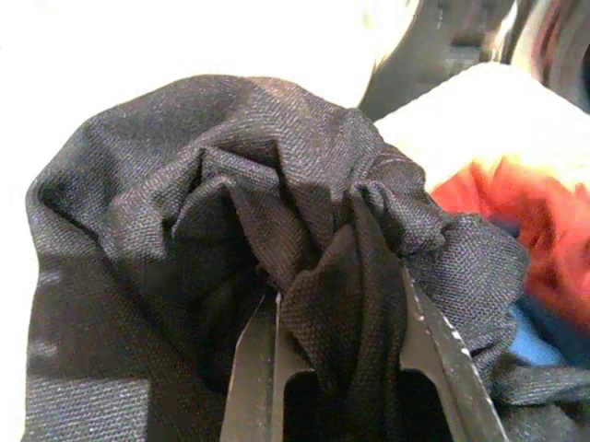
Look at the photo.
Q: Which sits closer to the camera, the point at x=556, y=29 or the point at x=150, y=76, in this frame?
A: the point at x=150, y=76
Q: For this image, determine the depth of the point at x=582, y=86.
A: approximately 11.6 in
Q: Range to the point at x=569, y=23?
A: approximately 10.5 in
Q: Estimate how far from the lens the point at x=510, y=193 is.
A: approximately 11.9 in
